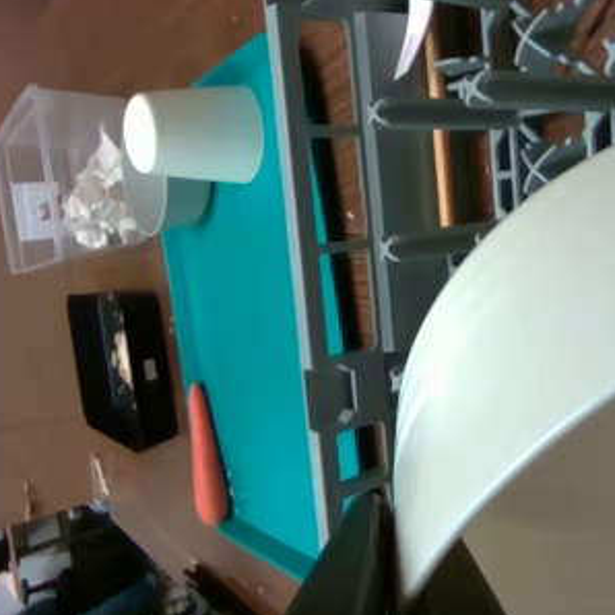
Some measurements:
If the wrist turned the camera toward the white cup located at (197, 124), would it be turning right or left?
left

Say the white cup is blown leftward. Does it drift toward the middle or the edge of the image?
the edge

